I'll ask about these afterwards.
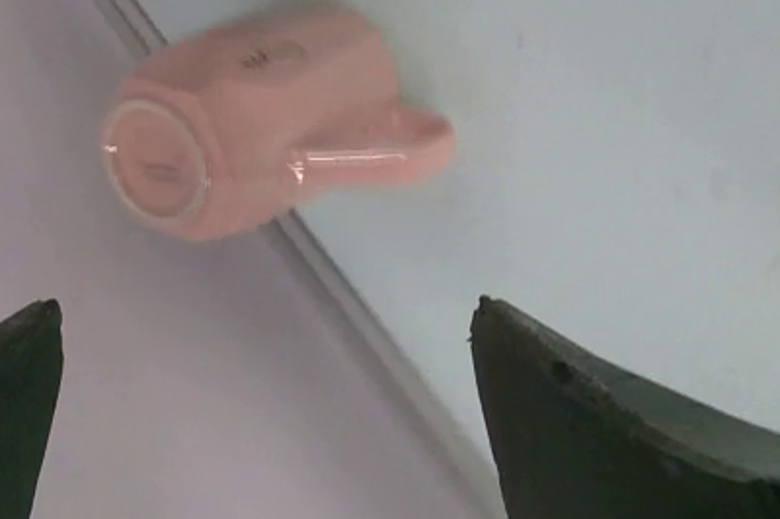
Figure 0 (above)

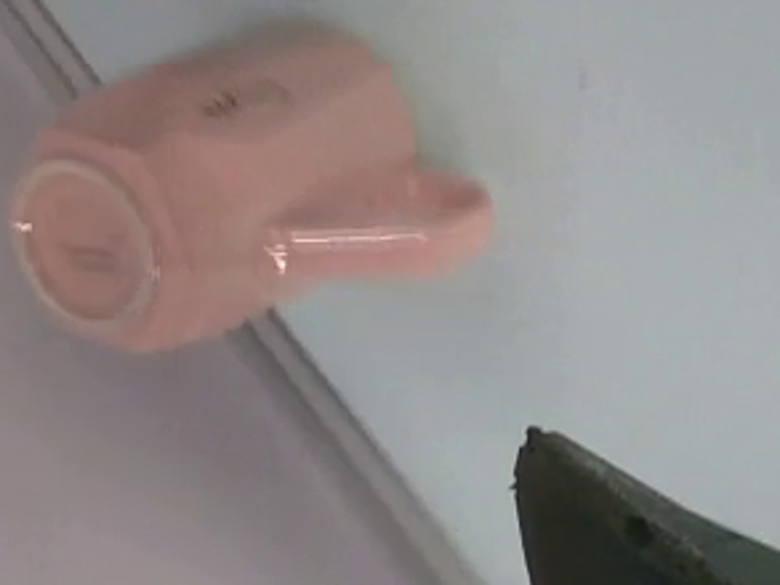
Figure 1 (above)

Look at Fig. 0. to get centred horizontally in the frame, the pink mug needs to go right.
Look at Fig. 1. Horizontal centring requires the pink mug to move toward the right.
